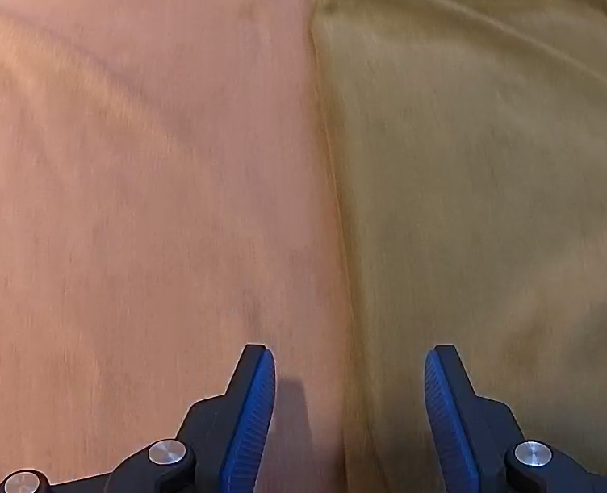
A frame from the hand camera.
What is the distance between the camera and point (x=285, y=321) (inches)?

roughly 5.6 inches

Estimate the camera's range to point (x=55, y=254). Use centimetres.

roughly 14.8 centimetres

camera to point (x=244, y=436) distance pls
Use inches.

roughly 3.4 inches

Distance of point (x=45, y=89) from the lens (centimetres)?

roughly 17.9 centimetres

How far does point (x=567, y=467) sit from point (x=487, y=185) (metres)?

roughly 0.113 metres

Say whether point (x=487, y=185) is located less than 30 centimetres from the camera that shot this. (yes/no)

yes

